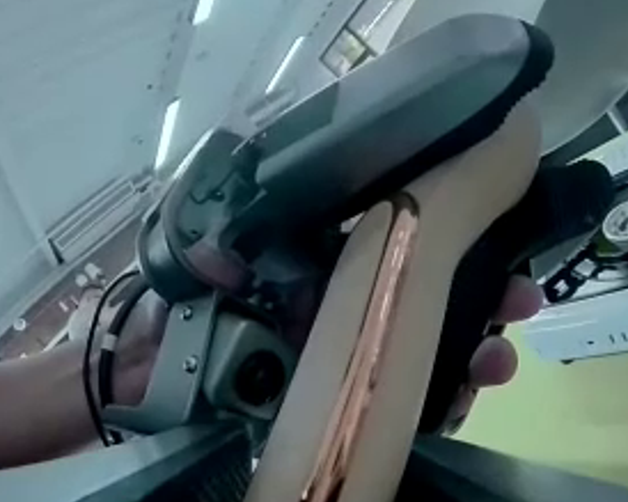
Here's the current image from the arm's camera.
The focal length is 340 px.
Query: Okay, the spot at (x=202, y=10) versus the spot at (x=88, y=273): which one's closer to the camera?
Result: The spot at (x=202, y=10).
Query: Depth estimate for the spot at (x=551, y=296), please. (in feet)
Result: ~1.2 feet.
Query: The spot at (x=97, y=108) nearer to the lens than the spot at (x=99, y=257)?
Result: Yes.
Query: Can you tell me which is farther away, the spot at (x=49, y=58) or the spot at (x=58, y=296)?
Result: The spot at (x=58, y=296).
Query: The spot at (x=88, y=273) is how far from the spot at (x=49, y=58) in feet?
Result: ~9.8 feet.
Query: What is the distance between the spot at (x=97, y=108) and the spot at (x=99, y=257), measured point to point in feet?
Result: ~7.1 feet.
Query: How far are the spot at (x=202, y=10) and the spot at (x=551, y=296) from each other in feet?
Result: ~10.0 feet.
